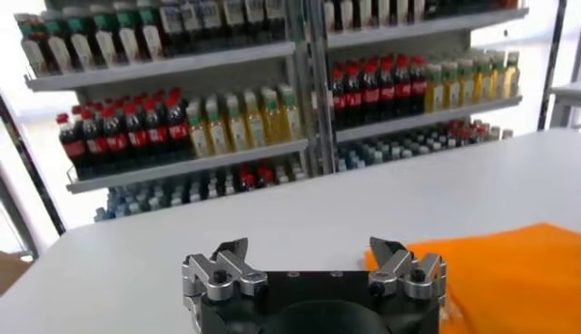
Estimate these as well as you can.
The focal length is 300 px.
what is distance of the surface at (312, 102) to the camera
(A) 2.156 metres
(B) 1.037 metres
B
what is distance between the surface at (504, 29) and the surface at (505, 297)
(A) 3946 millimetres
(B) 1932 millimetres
B
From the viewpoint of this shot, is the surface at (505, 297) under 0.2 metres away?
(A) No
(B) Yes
A
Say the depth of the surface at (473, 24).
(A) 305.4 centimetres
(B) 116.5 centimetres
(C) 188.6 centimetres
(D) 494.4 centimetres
B
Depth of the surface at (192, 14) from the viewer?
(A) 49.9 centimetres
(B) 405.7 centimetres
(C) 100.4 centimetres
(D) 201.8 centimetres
C
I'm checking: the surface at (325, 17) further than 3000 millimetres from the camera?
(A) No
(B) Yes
A
